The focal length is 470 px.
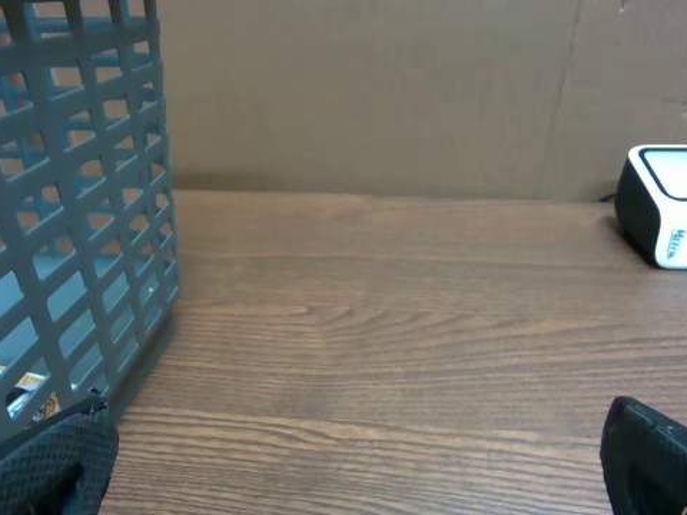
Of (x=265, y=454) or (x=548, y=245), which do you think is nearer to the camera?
(x=265, y=454)

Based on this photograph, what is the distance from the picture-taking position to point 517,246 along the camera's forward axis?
493 mm

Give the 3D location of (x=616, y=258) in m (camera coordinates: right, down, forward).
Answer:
(0.280, 0.001, 0.469)

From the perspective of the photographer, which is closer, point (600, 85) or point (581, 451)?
point (581, 451)

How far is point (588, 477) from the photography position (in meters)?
0.262

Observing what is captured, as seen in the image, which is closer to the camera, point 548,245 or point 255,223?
point 548,245

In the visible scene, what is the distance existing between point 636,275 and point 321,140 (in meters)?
0.388

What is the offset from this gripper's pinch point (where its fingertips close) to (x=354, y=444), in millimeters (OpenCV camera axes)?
(6, 82, 192)

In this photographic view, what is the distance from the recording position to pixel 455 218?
0.555 m

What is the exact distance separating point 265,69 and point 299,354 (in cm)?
37.2

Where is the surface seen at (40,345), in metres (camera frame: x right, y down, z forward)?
(-0.134, 0.039, 0.206)

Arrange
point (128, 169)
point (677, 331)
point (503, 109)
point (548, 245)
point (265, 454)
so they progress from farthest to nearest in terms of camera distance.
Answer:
point (503, 109)
point (548, 245)
point (677, 331)
point (265, 454)
point (128, 169)

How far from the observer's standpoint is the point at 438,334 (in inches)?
14.71

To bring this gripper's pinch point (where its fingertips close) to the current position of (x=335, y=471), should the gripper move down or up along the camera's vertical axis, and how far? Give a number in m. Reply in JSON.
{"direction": "down", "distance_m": 0.091}

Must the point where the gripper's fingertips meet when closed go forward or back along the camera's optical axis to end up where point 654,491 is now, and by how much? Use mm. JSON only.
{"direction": "back", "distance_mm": 20}

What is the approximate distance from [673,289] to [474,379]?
0.775 feet

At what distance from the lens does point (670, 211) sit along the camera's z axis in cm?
42.4

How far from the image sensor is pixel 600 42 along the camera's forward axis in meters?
0.502

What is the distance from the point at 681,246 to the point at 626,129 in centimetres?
18.3

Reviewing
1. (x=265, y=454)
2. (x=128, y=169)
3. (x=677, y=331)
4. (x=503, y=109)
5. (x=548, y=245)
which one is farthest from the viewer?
(x=503, y=109)

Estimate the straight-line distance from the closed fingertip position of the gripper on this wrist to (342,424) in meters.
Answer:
0.218

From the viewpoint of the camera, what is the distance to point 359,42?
0.535 metres

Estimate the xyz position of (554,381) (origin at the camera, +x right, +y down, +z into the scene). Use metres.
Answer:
(0.150, 0.088, 0.326)

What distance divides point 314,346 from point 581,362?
202mm

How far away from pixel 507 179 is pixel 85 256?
50.8 centimetres

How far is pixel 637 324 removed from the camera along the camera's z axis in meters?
0.378

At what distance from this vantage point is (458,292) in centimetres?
42.3
